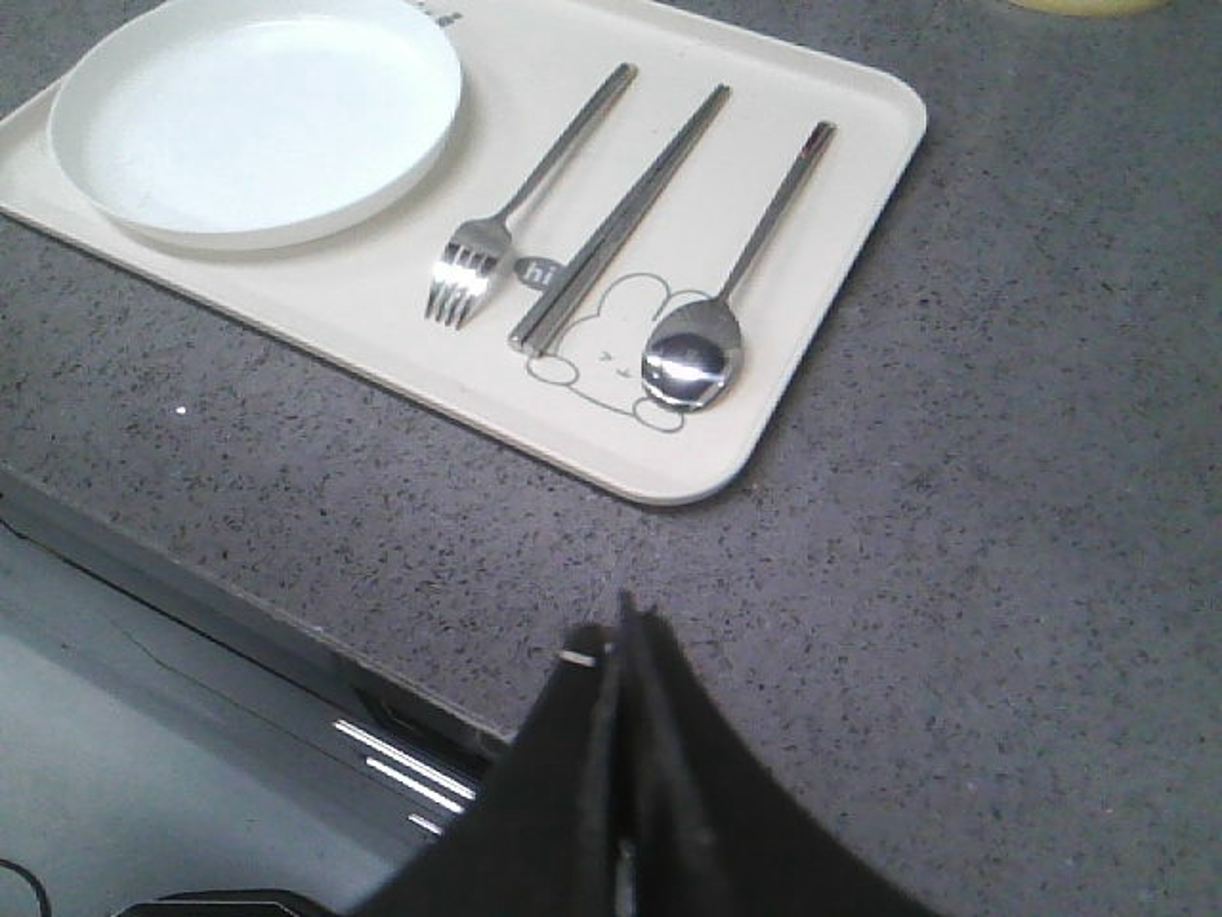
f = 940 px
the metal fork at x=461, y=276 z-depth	39 cm
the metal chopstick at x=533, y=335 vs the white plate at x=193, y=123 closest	the metal chopstick
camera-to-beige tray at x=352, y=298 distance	39 cm
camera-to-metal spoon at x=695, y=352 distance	36 cm
